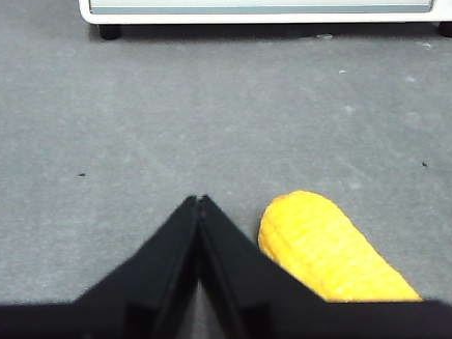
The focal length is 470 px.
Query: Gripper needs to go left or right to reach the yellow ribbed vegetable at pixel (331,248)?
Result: right
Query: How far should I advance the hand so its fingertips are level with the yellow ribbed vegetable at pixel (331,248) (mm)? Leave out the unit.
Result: 61
